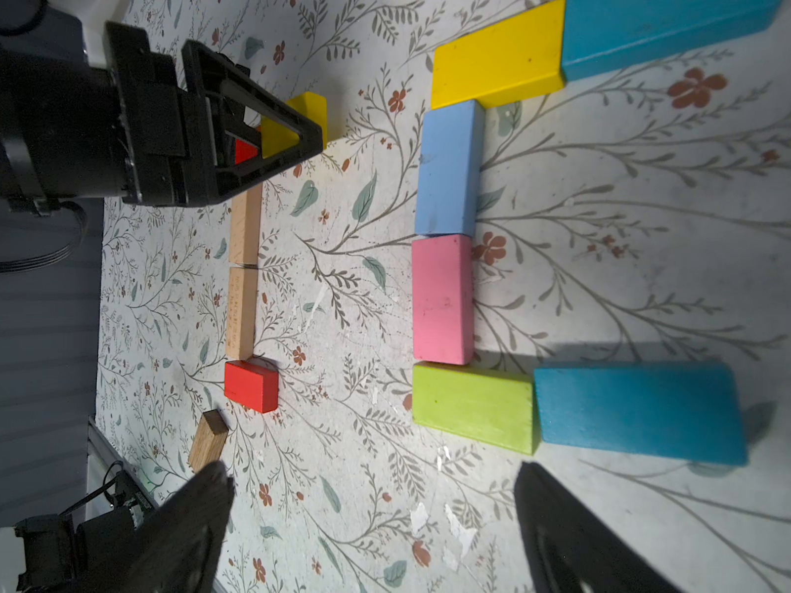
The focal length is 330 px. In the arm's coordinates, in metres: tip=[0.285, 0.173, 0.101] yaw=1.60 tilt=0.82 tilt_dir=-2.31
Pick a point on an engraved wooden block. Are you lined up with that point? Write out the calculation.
Engraved wooden block: pixel (243, 276)
Going straight down, the gripper lands at: (479, 415)
Gap right in the image ≈ -0.206 m
Gap up in the image ≈ 0.074 m
Image right, in the arm's axes = (cos(yaw), sin(yaw)) = (cos(1.60), sin(1.60)) = (-0.029, 1.000)
Image up, in the arm's axes = (-sin(yaw), cos(yaw)) = (-1.000, -0.029)
Move = gap right × image right + gap up × image up = -0.206 × (-0.029, 1.000) + 0.074 × (-1.000, -0.029) = (-0.068, -0.208) m
New position = tip + move = (0.285, 0.173) + (-0.068, -0.208) = (0.217, -0.035) m
Length of the move = √((-0.068)² + (-0.208)²) = 0.219 m
Lined up (within 0.02 m)? 0.219 ≥ 0.02, so no
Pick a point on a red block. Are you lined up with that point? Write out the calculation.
Red block: pixel (249, 379)
Going straight down, the gripper lands at: (479, 415)
Gap right in the image ≈ -0.195 m
Gap up in the image ≈ -0.006 m (measured in the arm's xy plane; from this camera angle, the point appears above the landing spot)
Image right, in the arm's axes = (cos(yaw), sin(yaw)) = (cos(1.60), sin(1.60)) = (-0.029, 1.000)
Image up, in the arm's axes = (-sin(yaw), cos(yaw)) = (-1.000, -0.029)
Move = gap right × image right + gap up × image up = -0.195 × (-0.029, 1.000) + (-0.006) × (-1.000, -0.029) = (0.012, -0.195) m
New position = tip + move = (0.285, 0.173) + (0.012, -0.195) = (0.297, -0.022) m
Length of the move = √(0.012² + (-0.195)²) = 0.195 m
Lined up (within 0.02 m)? 0.195 ≥ 0.02, so no
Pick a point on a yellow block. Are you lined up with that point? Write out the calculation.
Yellow block: pixel (500, 66)
Going straight down, the gripper lands at: (479, 415)
Gap right in the image ≈ 0.014 m
Gap up in the image ≈ 0.151 m
Image right, in the arm's axes = (cos(yaw), sin(yaw)) = (cos(1.60), sin(1.60)) = (-0.029, 1.000)
Image up, in the arm's axes = (-sin(yaw), cos(yaw)) = (-1.000, -0.029)
Move = gap right × image right + gap up × image up = 0.014 × (-0.029, 1.000) + 0.151 × (-1.000, -0.029) = (-0.151, 0.010) m
New position = tip + move = (0.285, 0.173) + (-0.151, 0.010) = (0.134, 0.183) m
Length of the move = √((-0.151)² + 0.010²) = 0.151 m
Lined up (within 0.02 m)? 0.151 ≥ 0.02, so no
